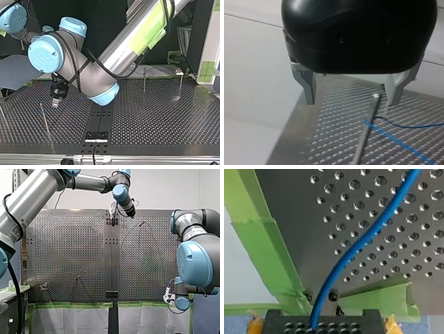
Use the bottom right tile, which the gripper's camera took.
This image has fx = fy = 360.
1. For this image, determine the depth of point (322, 175). Use cm.
Around 28.6 centimeters
2. Looking at this photo, what's the depth of point (386, 292)? Use cm.
Around 37.2 centimeters
3. Checking: how far is point (291, 256) from my camera right now? Use cm.
Around 35.7 centimeters
